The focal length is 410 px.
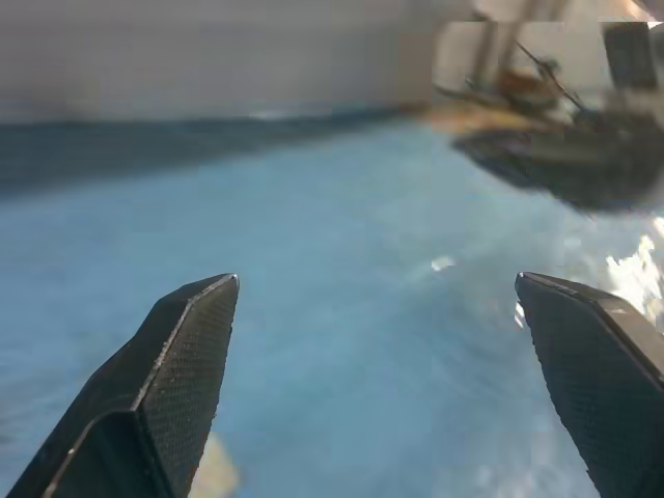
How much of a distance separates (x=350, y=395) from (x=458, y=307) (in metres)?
0.12

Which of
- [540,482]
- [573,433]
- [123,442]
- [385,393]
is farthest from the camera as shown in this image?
[385,393]

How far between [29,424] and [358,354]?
160 mm

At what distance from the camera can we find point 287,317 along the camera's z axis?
0.26 m

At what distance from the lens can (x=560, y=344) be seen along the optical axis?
0.08 meters

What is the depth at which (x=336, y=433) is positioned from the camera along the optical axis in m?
0.19

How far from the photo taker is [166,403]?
2.59 inches

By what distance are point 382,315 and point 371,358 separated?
0.140 feet

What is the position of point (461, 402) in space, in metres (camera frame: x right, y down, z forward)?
(0.066, 0.079, 0.213)

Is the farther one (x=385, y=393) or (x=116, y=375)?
(x=385, y=393)

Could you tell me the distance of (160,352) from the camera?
0.217 feet

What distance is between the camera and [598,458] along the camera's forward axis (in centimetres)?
7.2

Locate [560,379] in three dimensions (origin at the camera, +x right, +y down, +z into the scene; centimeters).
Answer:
(4.7, 2.7, 8.4)

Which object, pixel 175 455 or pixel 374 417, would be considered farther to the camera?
pixel 374 417

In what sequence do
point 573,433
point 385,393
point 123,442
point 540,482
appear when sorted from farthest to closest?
point 385,393 > point 540,482 > point 573,433 > point 123,442

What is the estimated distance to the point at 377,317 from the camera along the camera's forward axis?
0.885 feet

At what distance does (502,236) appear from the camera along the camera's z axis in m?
0.41

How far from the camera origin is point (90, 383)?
0.207 feet

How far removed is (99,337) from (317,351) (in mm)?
123

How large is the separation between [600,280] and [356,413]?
0.27 m

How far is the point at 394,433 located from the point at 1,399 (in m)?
0.18

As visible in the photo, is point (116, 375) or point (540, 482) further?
point (540, 482)

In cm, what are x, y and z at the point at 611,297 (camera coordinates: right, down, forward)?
(5.2, 0.9, 7.6)
